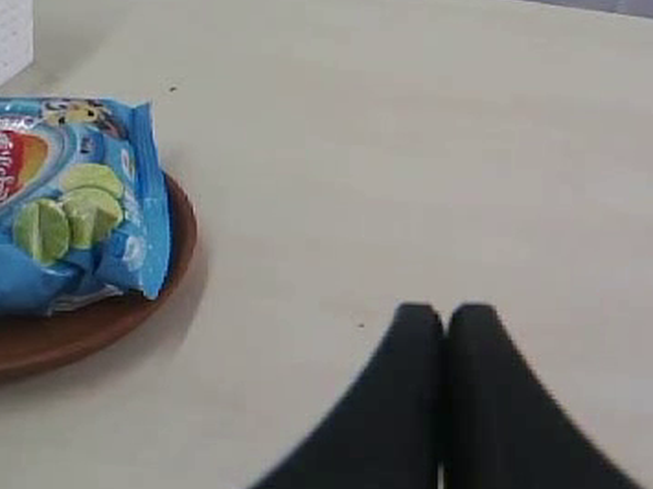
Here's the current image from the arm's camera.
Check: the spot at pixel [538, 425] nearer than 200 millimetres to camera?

Yep.

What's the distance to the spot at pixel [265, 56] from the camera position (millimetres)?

561

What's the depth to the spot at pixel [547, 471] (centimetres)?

7.8

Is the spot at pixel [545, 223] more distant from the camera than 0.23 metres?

Yep.

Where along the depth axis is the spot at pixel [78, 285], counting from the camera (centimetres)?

36.4

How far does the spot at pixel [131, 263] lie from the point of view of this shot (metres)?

0.361

